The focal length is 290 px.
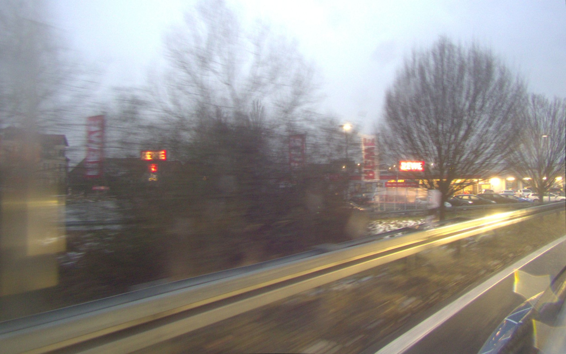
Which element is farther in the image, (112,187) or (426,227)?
(426,227)

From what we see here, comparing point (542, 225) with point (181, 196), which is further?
point (542, 225)

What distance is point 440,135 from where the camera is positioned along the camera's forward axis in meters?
12.6

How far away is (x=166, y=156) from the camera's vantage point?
4.31 m

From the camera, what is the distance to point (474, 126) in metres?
11.6

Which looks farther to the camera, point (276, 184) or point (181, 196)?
point (276, 184)

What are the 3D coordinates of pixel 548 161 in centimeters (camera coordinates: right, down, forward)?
(1757, -74, 1910)

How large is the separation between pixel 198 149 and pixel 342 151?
3451 millimetres

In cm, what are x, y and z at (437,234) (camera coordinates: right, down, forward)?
(702, 259, 1298)

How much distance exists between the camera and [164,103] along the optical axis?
8626 mm

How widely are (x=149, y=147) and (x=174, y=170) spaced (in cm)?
51

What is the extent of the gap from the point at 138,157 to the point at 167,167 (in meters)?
0.49

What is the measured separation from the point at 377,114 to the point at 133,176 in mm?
11904

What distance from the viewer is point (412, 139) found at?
1323 cm

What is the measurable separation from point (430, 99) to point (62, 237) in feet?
58.5

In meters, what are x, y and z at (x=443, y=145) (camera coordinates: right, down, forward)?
(6.94, -1.12, 12.36)

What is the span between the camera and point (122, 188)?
418 cm

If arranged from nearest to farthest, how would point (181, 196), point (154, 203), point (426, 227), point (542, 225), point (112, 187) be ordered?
point (154, 203)
point (181, 196)
point (112, 187)
point (542, 225)
point (426, 227)

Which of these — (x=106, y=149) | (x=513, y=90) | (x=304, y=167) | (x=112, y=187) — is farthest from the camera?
(x=513, y=90)

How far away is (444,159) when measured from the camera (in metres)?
12.6

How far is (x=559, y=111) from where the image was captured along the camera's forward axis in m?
17.8

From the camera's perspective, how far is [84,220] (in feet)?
20.0

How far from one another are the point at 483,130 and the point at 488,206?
73.2 feet
